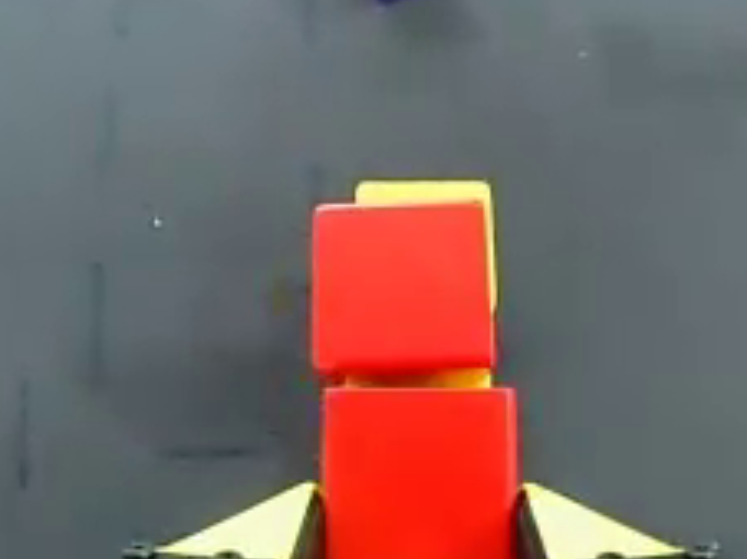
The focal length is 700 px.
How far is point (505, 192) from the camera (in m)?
0.256
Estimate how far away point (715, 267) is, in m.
0.246
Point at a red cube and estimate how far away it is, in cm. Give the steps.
Position in the image: (419, 461)
Opposite edges: (320, 483), (518, 483)
Size in pixels = 518 - 320 = 198 px
Physical size ≈ 3.0 cm
Distance = focal length × physical size / size in pixels = 700 × 3.0 / 198 = 10.6 cm
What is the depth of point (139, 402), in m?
0.229
